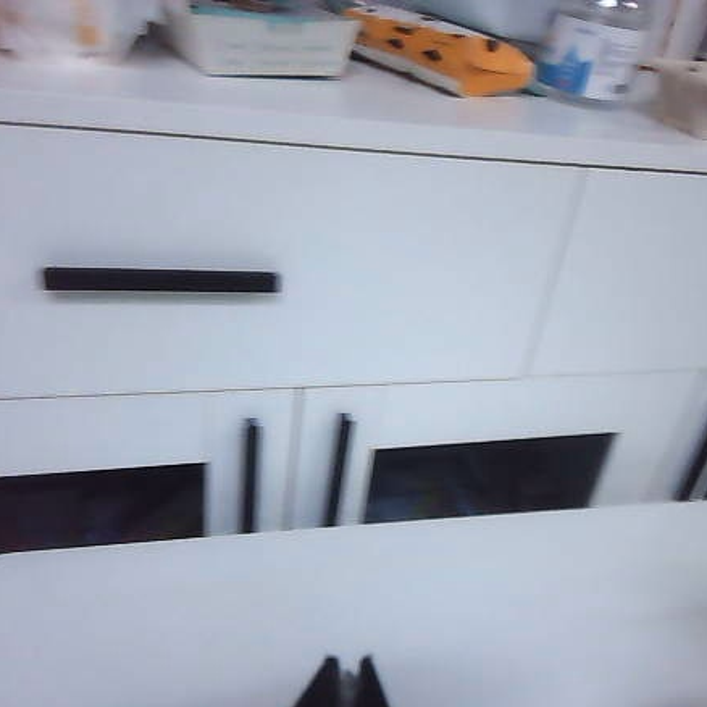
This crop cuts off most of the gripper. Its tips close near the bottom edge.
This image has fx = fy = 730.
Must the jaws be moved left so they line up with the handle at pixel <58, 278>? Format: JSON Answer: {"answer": true}
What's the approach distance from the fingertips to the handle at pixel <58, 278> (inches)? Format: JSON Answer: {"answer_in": 14.9}
